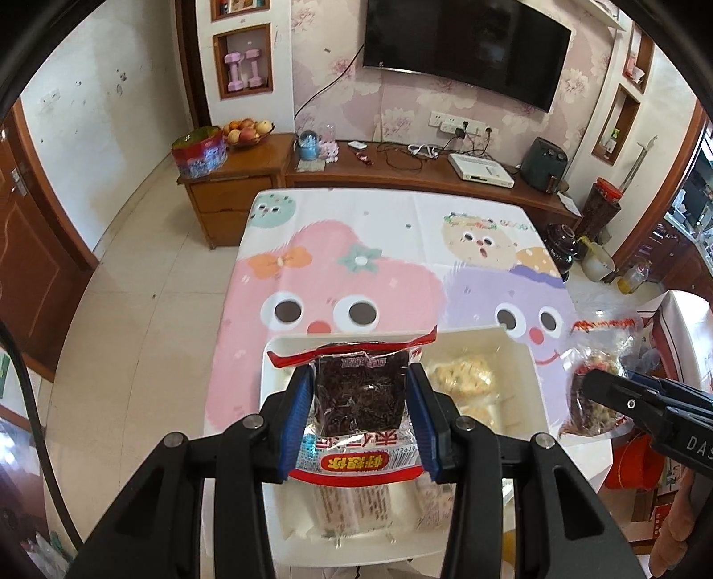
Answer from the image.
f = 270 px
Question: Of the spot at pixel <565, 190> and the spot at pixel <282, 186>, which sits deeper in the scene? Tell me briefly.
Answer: the spot at pixel <565, 190>

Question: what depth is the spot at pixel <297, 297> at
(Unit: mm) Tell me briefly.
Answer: Depth: 416 mm.

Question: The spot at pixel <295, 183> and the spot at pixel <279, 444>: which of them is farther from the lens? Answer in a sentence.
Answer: My answer is the spot at pixel <295, 183>.

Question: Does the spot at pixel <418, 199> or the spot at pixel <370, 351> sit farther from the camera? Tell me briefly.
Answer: The spot at pixel <418, 199>.

